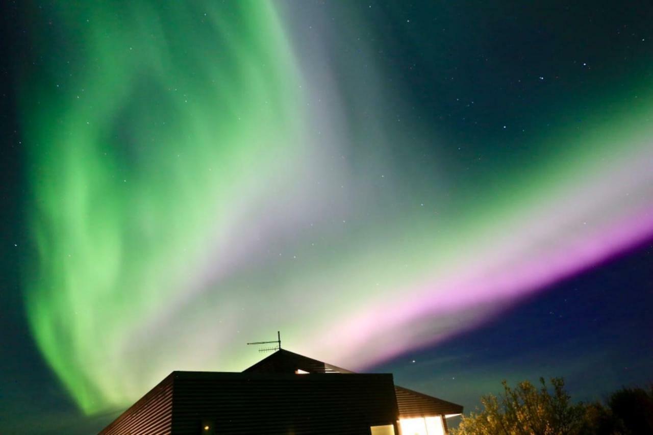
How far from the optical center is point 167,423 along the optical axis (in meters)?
13.2

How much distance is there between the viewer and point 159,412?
14156 millimetres

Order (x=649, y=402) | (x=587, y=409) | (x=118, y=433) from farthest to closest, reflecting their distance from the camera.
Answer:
(x=649, y=402), (x=118, y=433), (x=587, y=409)

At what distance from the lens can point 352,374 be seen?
58.1 feet

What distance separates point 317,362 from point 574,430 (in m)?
13.3

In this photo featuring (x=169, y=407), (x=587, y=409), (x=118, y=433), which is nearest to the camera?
(x=169, y=407)

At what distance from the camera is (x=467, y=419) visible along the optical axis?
18469mm

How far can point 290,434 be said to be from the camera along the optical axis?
49.2 feet

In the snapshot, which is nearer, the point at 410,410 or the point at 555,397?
the point at 555,397

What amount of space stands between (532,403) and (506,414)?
3.99 ft

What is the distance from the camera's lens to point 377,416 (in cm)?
1750

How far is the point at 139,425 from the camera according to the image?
1659cm

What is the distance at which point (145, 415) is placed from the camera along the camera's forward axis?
15.8 metres

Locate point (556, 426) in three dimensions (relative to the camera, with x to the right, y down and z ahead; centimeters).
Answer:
(900, 816, 1550)

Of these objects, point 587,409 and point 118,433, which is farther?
point 118,433

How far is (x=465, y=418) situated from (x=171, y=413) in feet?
43.2

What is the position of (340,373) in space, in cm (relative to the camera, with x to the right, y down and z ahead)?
(61, 682, 1731)

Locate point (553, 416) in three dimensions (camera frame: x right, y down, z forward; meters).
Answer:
(8.95, 7.86, 15.66)

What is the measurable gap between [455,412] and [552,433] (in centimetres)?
777

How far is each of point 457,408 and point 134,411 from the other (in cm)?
1711

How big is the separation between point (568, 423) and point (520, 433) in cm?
183

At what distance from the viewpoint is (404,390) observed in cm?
2119
